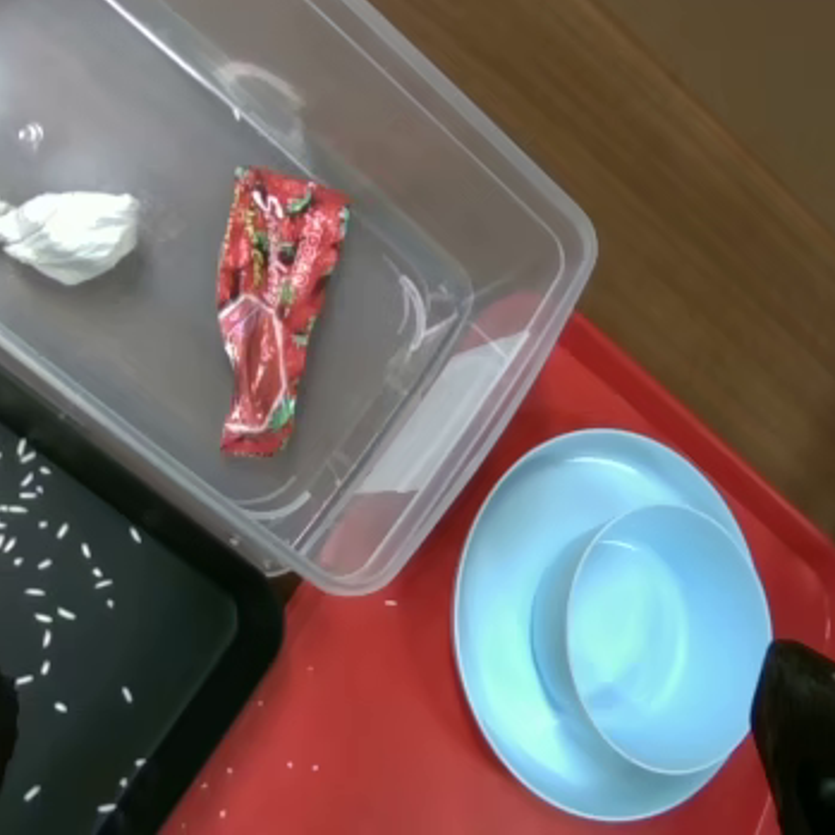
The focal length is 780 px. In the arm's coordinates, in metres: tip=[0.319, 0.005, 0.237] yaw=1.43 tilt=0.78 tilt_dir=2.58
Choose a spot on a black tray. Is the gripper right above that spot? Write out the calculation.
Black tray: pixel (183, 642)
Where the gripper would land: (155, 620)
Error right in the picture ~ 0.011 m
Error up in the picture ~ -0.009 m
Picture right, in the arm's axes = (cos(yaw), sin(yaw)) = (cos(1.43), sin(1.43)) = (0.140, 0.990)
Picture up, in the arm's axes = (-sin(yaw), cos(yaw)) = (-0.990, 0.140)
Move = error right * picture right + error up * picture up = 0.011 * (0.140, 0.990) + (-0.009) * (-0.990, 0.140) = (0.010, 0.010) m
Goal = tip + move = (0.319, 0.005) + (0.010, 0.010) = (0.329, 0.015) m
Length of the move = sqrt(0.010**2 + 0.010**2) = 0.014 m
Lined up (within 0.02 m)? 0.014 < 0.02, so yes
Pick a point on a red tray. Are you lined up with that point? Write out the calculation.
Red tray: pixel (352, 752)
Where the gripper would land: (155, 620)
Error right in the picture ~ 0.087 m
Error up in the picture ~ -0.056 m
Picture right, in the arm's axes = (cos(yaw), sin(yaw)) = (cos(1.43), sin(1.43)) = (0.140, 0.990)
Picture up, in the arm's axes = (-sin(yaw), cos(yaw)) = (-0.990, 0.140)
Move = error right * picture right + error up * picture up = 0.087 * (0.140, 0.990) + (-0.056) * (-0.990, 0.140) = (0.068, 0.078) m
Goal = tip + move = (0.319, 0.005) + (0.068, 0.078) = (0.387, 0.083) m
Length of the move = sqrt(0.068**2 + 0.078**2) = 0.103 m
Lined up (within 0.02 m)? 0.103 >= 0.02, so no
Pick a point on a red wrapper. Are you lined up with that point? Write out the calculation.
Red wrapper: pixel (290, 214)
Where the gripper would land: (155, 620)
Error right in the picture ~ 0.046 m
Error up in the picture ~ 0.183 m
Picture right, in the arm's axes = (cos(yaw), sin(yaw)) = (cos(1.43), sin(1.43)) = (0.140, 0.990)
Picture up, in the arm's axes = (-sin(yaw), cos(yaw)) = (-0.990, 0.140)
Move = error right * picture right + error up * picture up = 0.046 * (0.140, 0.990) + 0.183 * (-0.990, 0.140) = (-0.175, 0.071) m
Goal = tip + move = (0.319, 0.005) + (-0.175, 0.071) = (0.144, 0.076) m
Length of the move = sqrt((-0.175)**2 + 0.071**2) = 0.189 m
Lined up (within 0.02 m)? 0.189 >= 0.02, so no
